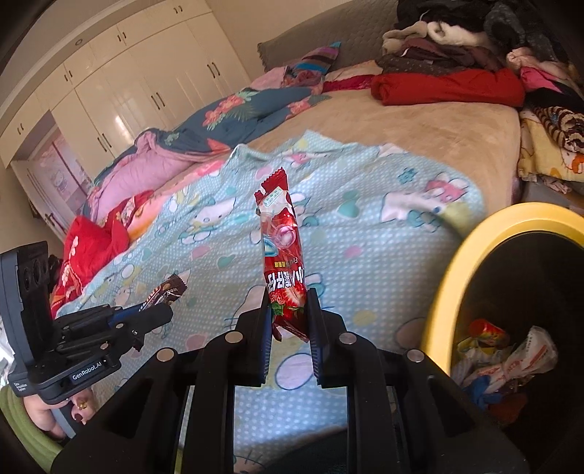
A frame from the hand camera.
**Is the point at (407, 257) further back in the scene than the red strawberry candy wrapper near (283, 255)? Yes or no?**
Yes

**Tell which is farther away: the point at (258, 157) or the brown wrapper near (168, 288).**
That's the point at (258, 157).

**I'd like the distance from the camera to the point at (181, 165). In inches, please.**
Its depth is about 38.4 in.

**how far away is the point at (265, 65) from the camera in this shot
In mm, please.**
1744 mm or so.

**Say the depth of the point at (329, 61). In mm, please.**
Around 1139 mm.

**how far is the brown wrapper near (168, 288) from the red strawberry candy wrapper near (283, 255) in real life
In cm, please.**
It's about 11.7 cm.

